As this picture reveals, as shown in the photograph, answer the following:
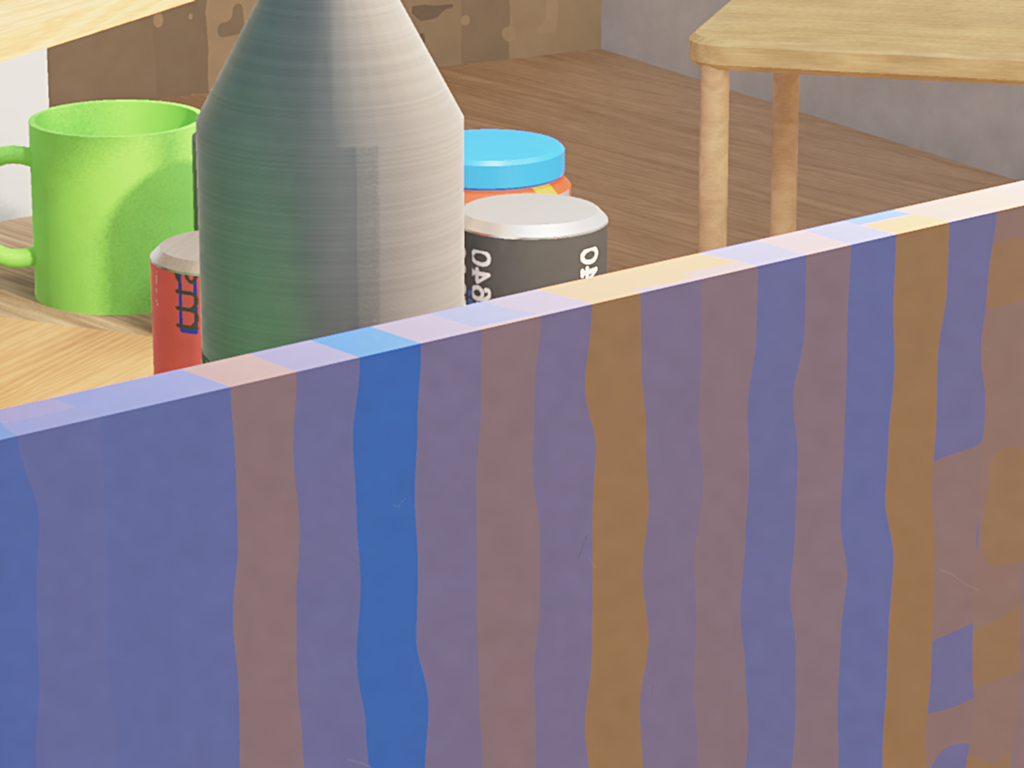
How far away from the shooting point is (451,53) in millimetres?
5547

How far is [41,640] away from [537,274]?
68.2 centimetres

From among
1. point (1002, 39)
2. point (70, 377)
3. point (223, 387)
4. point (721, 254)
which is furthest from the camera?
point (1002, 39)

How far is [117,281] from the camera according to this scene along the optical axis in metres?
1.793

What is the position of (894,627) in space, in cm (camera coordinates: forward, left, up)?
(100.1, -11.0, -7.0)

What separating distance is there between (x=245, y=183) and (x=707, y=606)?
0.250 meters

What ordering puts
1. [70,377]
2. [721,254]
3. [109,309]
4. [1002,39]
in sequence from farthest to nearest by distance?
[1002,39], [109,309], [70,377], [721,254]

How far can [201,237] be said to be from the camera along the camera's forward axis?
114.4 cm

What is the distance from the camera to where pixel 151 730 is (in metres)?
0.830

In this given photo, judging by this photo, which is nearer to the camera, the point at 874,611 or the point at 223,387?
the point at 223,387

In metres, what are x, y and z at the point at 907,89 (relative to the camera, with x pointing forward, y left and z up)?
(4.970, -0.564, 0.420)

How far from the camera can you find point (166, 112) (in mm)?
1852

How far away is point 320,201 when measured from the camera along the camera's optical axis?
3.636 ft

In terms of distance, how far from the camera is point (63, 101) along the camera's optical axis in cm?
523.0

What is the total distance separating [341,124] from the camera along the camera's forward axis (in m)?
1.105

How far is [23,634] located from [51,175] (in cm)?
101.2

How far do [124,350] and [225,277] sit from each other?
56.5 centimetres

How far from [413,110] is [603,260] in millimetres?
378

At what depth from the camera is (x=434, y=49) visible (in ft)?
18.143

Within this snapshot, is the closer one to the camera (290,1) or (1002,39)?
(290,1)

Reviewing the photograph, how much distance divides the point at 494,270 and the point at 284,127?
37.0cm

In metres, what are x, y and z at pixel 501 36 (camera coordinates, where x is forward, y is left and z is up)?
(5.586, 0.017, 0.557)
